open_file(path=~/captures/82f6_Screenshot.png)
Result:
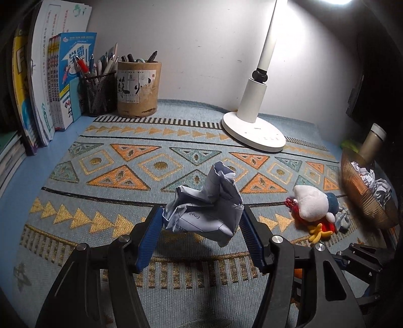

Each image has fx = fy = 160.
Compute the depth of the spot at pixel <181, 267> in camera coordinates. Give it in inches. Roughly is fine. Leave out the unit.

5

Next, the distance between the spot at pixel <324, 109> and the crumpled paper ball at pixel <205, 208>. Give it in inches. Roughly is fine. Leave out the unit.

23

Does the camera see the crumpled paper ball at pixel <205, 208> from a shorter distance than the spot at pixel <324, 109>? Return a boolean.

True

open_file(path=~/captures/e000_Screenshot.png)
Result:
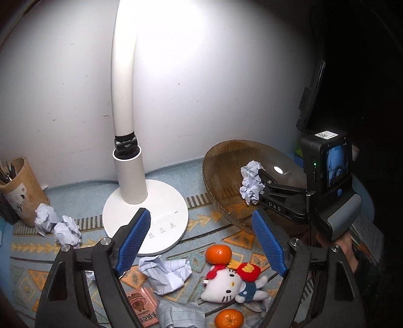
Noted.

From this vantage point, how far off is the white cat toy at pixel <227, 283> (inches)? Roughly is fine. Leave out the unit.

6

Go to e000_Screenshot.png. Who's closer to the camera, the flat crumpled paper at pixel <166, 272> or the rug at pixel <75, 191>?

flat crumpled paper

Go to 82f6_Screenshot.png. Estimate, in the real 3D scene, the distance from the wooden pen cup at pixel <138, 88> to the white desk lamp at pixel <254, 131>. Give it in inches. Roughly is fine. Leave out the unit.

10

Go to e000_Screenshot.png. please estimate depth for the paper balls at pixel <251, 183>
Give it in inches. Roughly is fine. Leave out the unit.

12

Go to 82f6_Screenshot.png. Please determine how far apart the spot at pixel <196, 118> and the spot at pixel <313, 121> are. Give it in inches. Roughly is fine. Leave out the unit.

17

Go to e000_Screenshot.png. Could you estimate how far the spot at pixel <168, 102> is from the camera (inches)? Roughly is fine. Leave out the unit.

10

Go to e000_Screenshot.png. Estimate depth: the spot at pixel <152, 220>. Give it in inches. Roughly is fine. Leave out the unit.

9

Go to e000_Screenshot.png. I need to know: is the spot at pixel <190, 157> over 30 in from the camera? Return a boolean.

False

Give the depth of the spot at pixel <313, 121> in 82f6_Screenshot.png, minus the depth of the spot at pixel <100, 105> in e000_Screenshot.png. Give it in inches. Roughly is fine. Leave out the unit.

9

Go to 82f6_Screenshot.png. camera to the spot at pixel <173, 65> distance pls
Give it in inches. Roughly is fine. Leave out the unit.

12

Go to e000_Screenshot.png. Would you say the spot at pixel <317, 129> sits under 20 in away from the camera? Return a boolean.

True

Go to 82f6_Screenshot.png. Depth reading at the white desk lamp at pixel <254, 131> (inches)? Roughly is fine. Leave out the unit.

12

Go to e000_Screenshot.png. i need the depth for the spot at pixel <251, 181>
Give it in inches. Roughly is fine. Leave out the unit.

13

